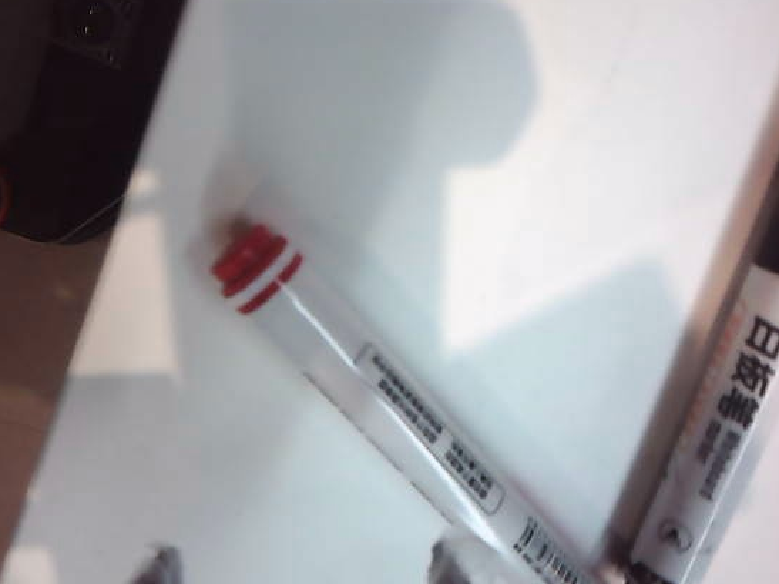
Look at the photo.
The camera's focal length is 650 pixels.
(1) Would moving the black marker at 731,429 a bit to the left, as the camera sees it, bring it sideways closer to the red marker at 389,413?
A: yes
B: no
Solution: A: yes
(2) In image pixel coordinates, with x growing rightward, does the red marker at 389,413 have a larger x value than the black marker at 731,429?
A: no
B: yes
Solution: A: no
